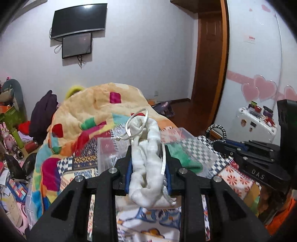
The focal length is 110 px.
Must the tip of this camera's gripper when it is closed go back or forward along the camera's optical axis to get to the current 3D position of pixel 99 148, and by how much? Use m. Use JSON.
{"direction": "forward", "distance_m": 0.100}

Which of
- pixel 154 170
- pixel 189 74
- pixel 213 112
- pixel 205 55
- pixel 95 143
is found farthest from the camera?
pixel 189 74

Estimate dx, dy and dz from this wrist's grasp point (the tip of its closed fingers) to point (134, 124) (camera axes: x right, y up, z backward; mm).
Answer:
(-17, 30, -1)

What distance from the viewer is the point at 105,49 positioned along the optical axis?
1.221 metres

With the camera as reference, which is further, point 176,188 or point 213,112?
point 213,112

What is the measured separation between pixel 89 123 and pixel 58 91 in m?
1.130

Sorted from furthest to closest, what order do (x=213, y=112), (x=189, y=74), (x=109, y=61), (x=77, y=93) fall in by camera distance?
1. (x=189, y=74)
2. (x=109, y=61)
3. (x=213, y=112)
4. (x=77, y=93)

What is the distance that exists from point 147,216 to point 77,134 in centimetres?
58.7

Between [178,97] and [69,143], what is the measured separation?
217.4cm

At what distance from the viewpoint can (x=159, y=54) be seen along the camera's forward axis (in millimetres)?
1627

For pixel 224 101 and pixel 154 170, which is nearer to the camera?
pixel 154 170

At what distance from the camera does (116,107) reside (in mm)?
695

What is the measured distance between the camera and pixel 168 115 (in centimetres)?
173.3

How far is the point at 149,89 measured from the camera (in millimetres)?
1870

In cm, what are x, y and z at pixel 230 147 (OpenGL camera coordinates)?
(12.7, -4.3, -14.1)

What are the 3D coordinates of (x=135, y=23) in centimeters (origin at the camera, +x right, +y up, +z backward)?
(-19.6, 138.7, -119.2)

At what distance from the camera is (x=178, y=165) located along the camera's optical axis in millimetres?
88

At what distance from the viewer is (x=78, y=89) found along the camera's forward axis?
4.167 feet

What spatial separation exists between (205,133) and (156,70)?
4.047 feet

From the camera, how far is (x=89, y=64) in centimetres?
122.1

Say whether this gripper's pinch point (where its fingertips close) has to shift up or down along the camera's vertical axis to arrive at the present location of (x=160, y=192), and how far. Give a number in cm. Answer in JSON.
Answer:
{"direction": "down", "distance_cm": 2.1}

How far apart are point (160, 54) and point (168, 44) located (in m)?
0.256

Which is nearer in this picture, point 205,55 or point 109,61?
point 109,61

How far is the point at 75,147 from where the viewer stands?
1.436 feet

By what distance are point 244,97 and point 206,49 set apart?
4.312ft

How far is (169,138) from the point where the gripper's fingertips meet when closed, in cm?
23.6

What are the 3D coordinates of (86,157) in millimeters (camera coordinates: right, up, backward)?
(-190, -114, -295)
